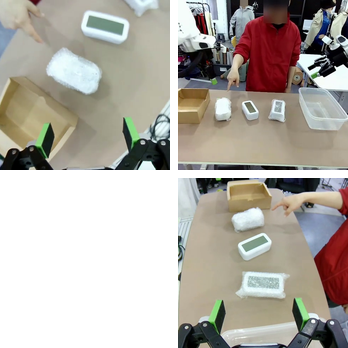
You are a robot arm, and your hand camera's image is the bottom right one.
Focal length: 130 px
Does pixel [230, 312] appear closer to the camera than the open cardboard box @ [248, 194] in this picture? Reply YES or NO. YES
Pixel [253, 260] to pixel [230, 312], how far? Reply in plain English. Somewhere around 9.1 inches.
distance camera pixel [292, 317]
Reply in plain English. It's roughly 17.1 inches from the lens.
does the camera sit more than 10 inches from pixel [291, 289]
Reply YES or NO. YES
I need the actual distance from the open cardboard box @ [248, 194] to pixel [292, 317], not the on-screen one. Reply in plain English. 30.9 inches or so.
